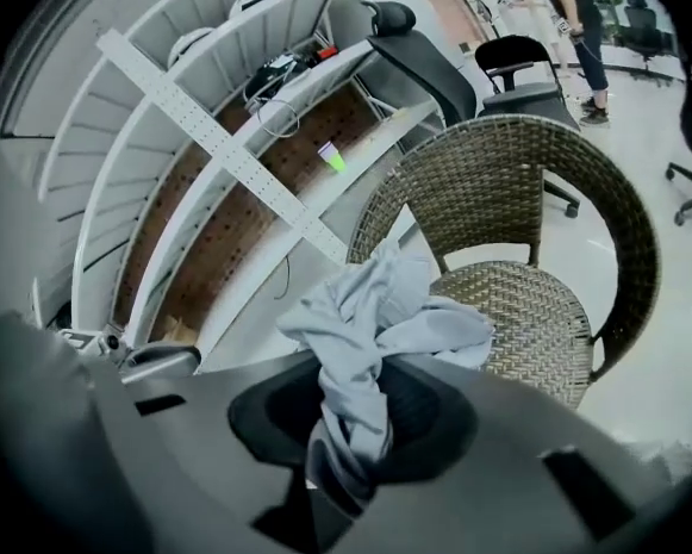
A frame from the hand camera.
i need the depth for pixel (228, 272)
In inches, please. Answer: 52.7 inches
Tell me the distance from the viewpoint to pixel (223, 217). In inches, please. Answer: 44.8 inches
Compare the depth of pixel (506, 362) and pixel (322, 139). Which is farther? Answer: pixel (322, 139)
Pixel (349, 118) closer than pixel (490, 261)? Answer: no
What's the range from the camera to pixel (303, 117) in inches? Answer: 38.8 inches
